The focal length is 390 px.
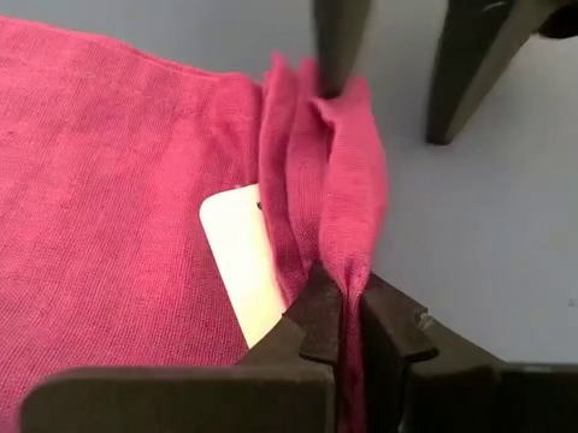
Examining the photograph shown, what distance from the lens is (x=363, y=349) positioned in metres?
0.080

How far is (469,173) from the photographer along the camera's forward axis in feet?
0.422

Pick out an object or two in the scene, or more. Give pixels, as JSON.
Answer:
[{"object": "small white tag", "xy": [245, 260]}]

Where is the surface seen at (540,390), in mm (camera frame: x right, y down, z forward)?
(22, 15, 33)

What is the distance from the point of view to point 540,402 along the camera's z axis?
3.4 centimetres

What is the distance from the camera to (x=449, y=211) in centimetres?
12.1

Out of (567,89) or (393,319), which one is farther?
(567,89)

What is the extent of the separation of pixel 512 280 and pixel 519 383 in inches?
3.69

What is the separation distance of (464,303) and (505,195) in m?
0.043

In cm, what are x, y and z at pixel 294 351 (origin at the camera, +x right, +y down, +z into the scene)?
(0.1, 2.1, 6.0)

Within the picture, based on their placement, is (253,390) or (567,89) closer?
(253,390)

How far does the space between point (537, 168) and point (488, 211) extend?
31 millimetres

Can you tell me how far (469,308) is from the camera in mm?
109

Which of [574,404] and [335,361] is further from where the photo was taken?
[335,361]

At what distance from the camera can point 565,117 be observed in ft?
0.482

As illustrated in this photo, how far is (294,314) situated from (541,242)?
0.095 m

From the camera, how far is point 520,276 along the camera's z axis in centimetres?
11.6

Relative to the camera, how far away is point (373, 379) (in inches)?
2.84
